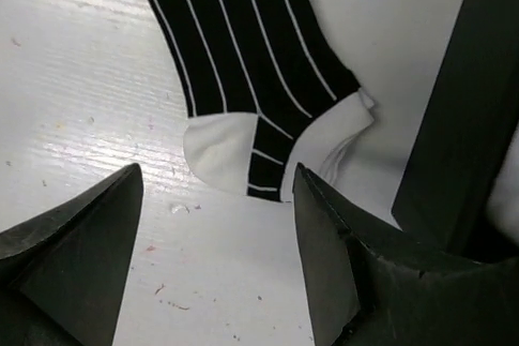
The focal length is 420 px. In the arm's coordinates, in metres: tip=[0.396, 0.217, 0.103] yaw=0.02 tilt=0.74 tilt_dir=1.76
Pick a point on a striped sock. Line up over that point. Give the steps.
Striped sock: pixel (273, 100)
Going straight down, the gripper lands at: (245, 137)
Offset right in the picture ≈ 0.014 m
Offset up in the picture ≈ 0.021 m
Picture right, in the arm's axes = (cos(yaw), sin(yaw)) = (cos(0.02), sin(0.02)) = (1.000, 0.020)
Picture up, in the arm's axes = (-sin(yaw), cos(yaw)) = (-0.020, 1.000)
Move = offset right * picture right + offset up * picture up = 0.014 * (1.000, 0.020) + 0.021 * (-0.020, 1.000) = (0.014, 0.021) m
Target = tip + move = (0.396, 0.217) + (0.014, 0.021) = (0.410, 0.238) m
Distance to move = sqrt(0.014^2 + 0.021^2) = 0.025 m
Lined up before the move (within 0.02 m)? 0.025 >= 0.02, so no
